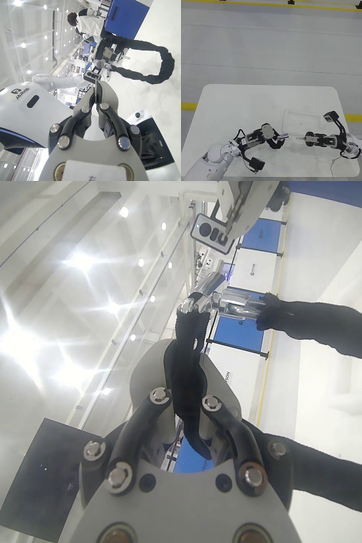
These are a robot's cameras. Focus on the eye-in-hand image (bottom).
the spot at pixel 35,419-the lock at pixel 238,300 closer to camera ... the lock at pixel 238,300
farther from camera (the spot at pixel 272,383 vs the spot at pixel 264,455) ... the spot at pixel 272,383
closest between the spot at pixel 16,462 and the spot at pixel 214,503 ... the spot at pixel 214,503
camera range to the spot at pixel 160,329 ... 524 cm
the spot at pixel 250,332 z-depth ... 343 cm
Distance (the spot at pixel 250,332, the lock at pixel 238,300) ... 361 cm
